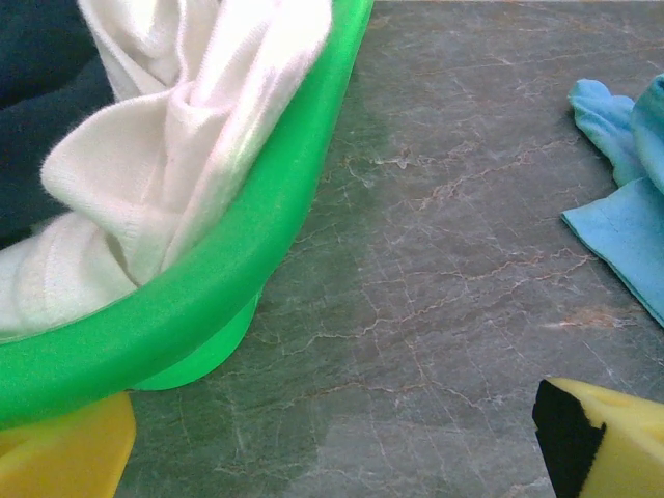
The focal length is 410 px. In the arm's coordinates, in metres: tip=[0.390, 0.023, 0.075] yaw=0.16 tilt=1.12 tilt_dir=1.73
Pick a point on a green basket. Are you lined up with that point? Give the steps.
Green basket: at (259, 249)
Where the gripper would land if it went straight down: (334, 460)
Error right in the picture ≈ -0.013 m
Error up in the picture ≈ 0.018 m
Picture right, in the arm's axes = (cos(yaw), sin(yaw)) = (cos(0.16), sin(0.16)) = (0.987, 0.159)
Picture up, in the arm's axes = (-sin(yaw), cos(yaw)) = (-0.159, 0.987)
Move = error right × picture right + error up × picture up = -0.013 × (0.987, 0.159) + 0.018 × (-0.159, 0.987) = (-0.016, 0.016) m
Goal = tip + move = (0.390, 0.023) + (-0.016, 0.016) = (0.374, 0.039) m
Length of the move = √((-0.016)² + 0.016²) = 0.023 m
Lined up (within 0.02 m)? 0.023 ≥ 0.02, so no
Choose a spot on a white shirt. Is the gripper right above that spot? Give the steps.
White shirt: at (177, 144)
Where the gripper would land if it went straight down: (334, 460)
Error right in the picture ≈ -0.030 m
Error up in the picture ≈ 0.036 m
Picture right, in the arm's axes = (cos(yaw), sin(yaw)) = (cos(0.16), sin(0.16)) = (0.987, 0.159)
Picture up, in the arm's axes = (-sin(yaw), cos(yaw)) = (-0.159, 0.987)
Move = error right × picture right + error up × picture up = -0.030 × (0.987, 0.159) + 0.036 × (-0.159, 0.987) = (-0.035, 0.031) m
Goal = tip + move = (0.390, 0.023) + (-0.035, 0.031) = (0.355, 0.054) m
Length of the move = √((-0.035)² + 0.031²) = 0.047 m
Lined up (within 0.02 m)? 0.047 ≥ 0.02, so no
